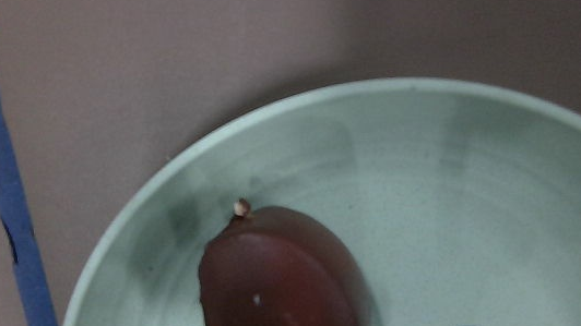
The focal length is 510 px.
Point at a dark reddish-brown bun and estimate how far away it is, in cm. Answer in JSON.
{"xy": [282, 325], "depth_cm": 12.3}
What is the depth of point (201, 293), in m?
0.128
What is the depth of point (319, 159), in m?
0.149
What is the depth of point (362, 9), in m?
0.148
